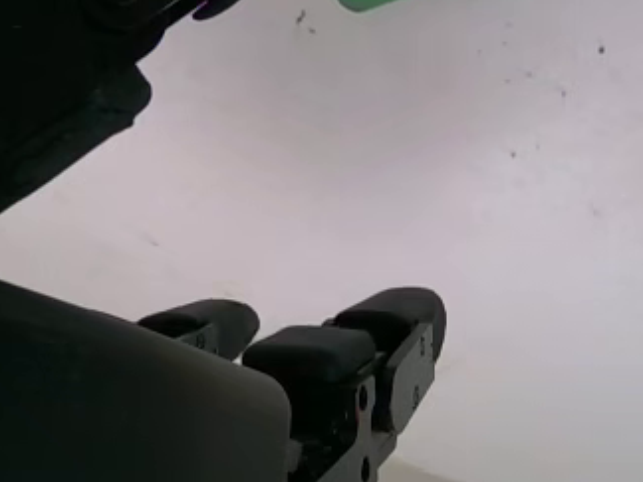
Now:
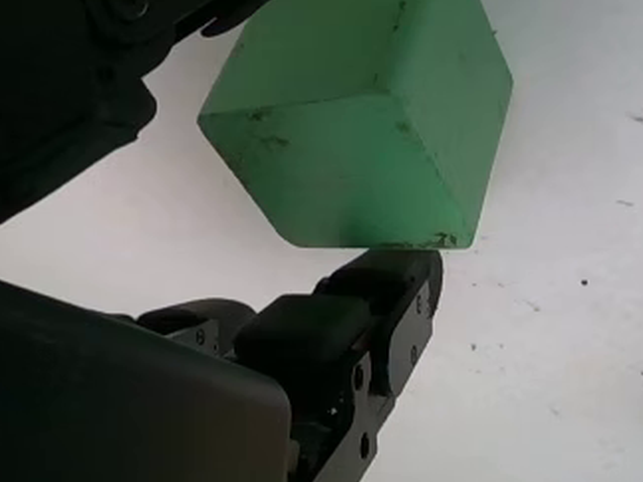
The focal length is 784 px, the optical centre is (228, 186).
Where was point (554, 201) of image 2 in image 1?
out of view
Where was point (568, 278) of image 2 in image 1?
[587, 49]
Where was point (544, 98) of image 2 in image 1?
out of view
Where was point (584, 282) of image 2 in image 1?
[601, 50]
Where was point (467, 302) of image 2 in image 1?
[502, 102]
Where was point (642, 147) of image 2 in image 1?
out of view
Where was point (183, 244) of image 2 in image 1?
[241, 107]
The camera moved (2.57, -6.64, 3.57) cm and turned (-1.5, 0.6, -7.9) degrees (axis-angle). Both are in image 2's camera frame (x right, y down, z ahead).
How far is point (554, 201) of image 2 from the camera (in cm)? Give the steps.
Match in image 1: out of view, so can't triangulate
Depth by eye ≈ 21.5 cm
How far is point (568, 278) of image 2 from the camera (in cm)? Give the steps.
Match in image 1: (587, 49)
Lens distortion: small
With the camera's turn undone = (587, 49) rotated by (1.5, -0.6, 7.9) degrees = (595, 79)
Shift in y = 79 - 278 = -199 px
Pixels from centre = 79 - 186 = -107 px
Depth = (focal length × move down - pixels from centre × move ahead) / shift = (784 × (-6.64) - (-107) × 3.57) / (-199) = (-5205.76 - (-381.99)) / (-199) = -4823.77 / (-199) = 24.2 cm
